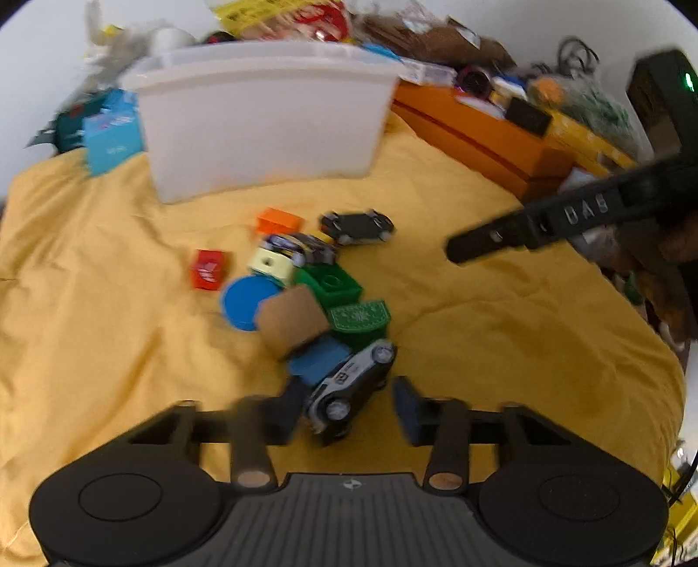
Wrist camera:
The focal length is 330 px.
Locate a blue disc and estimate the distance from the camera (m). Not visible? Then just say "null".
247,301, 0.195 m
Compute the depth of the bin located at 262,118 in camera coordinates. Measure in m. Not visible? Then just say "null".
0.244 m.
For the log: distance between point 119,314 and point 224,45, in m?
0.337 m.
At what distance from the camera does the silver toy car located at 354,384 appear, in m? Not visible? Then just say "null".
0.139 m.
